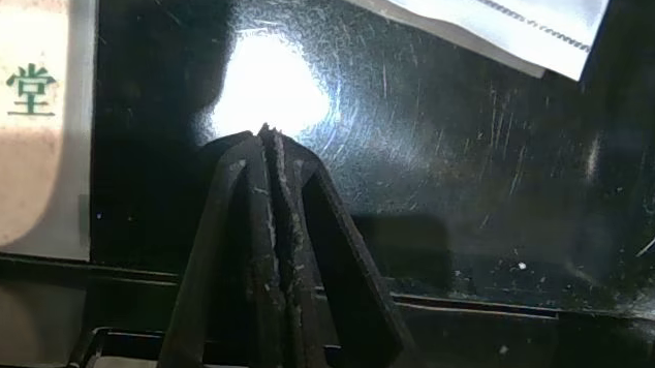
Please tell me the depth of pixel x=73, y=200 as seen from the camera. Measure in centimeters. 13.8 cm
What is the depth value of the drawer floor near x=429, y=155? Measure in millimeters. 155 mm
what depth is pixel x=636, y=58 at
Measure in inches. 6.3 in
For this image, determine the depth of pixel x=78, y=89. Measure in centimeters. 13.2 cm
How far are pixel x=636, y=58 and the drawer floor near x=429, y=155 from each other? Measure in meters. 0.049 m
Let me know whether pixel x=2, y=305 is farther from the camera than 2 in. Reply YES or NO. YES
